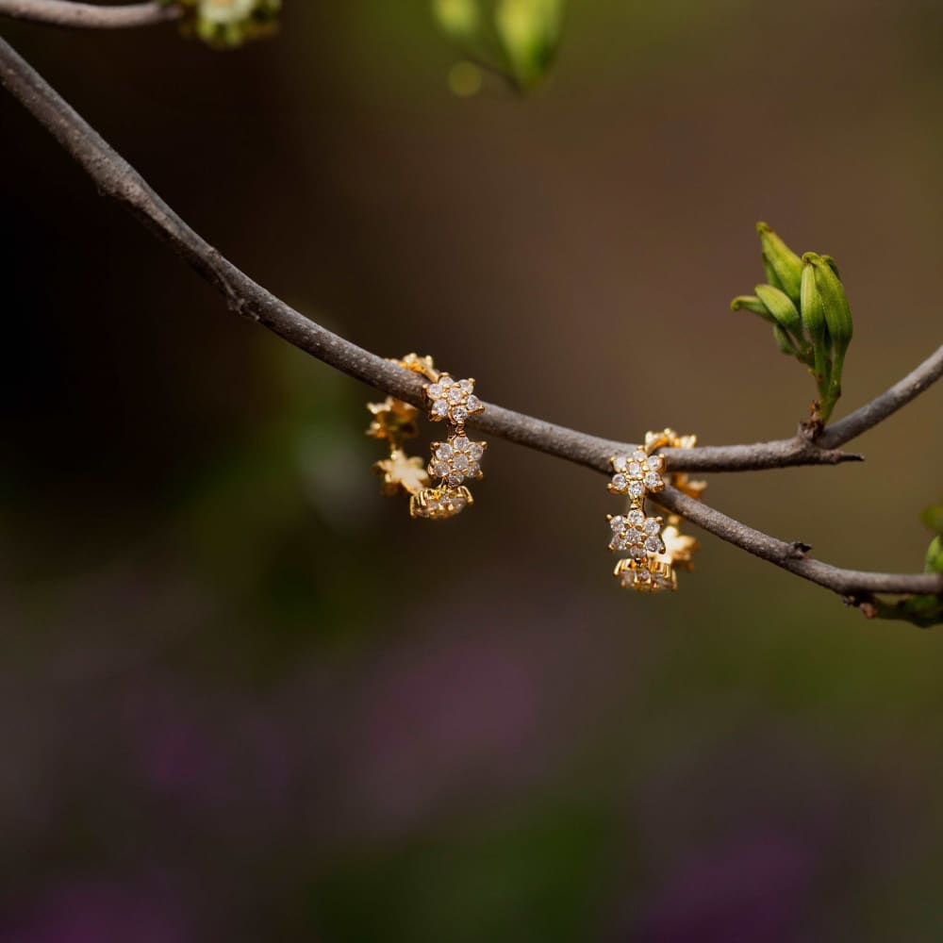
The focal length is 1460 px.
depth reading for the flower-shaped charm at pixel (x=439, y=503)	144mm
the gold flower earring at pixel (x=444, y=454) ↔ the flower-shaped charm at pixel (x=439, y=503) distance	5mm
max dimension of the green flower bud at pixel (x=817, y=336)	14mm
